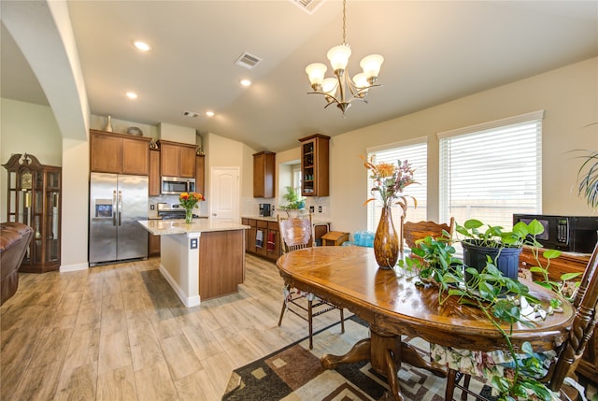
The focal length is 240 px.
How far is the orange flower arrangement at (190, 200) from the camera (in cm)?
329.1
